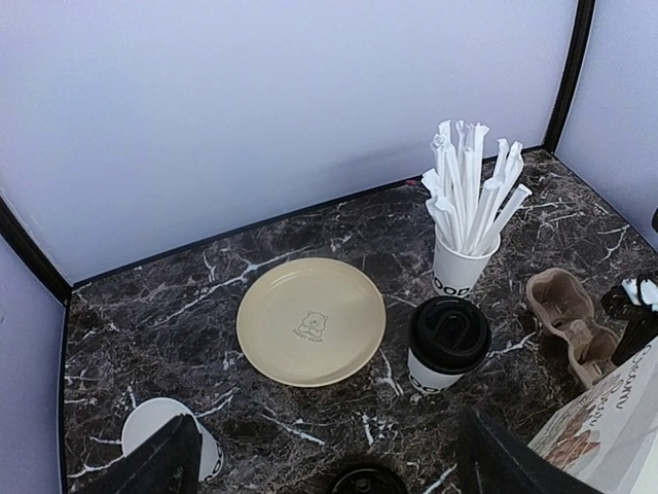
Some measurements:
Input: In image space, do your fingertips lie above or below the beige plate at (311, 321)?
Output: Below.
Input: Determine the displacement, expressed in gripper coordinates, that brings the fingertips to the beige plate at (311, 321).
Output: 1.8 cm left, 19.9 cm down, 33.4 cm forward.
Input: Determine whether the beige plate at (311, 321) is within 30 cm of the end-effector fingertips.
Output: No.
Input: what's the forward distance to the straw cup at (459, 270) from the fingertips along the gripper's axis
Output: ~31.9 cm.
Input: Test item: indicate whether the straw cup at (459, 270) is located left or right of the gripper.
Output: Right.
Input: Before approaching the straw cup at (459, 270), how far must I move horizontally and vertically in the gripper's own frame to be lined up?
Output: 17.3 cm right, 11.2 cm down.
